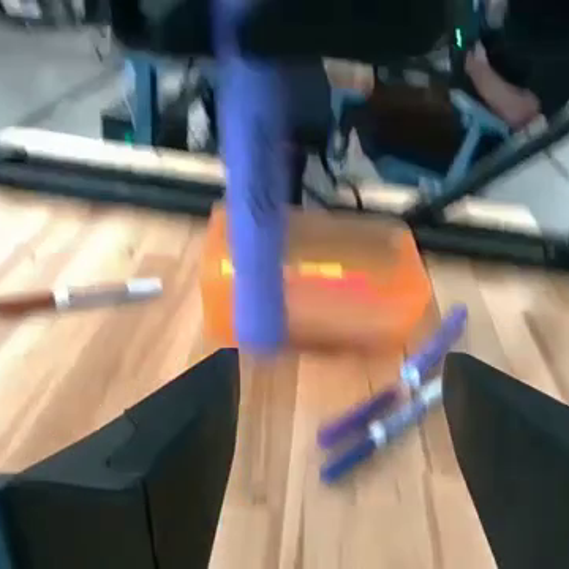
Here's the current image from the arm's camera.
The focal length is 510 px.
Prompt: the orange bin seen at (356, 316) less than 0.1 m from the end effector fingertips
Write 1 for yes and 0 for no.
Response: 0

